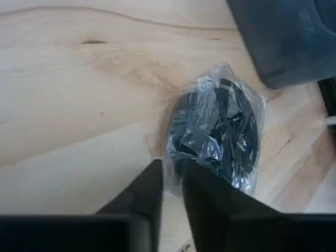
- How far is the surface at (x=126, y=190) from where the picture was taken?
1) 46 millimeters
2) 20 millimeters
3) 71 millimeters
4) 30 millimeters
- 3)
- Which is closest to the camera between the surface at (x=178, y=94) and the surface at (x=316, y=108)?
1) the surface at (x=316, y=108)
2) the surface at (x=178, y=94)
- 2)
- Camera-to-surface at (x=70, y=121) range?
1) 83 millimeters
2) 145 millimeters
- 1)
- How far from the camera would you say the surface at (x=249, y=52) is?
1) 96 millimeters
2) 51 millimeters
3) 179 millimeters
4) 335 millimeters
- 3)
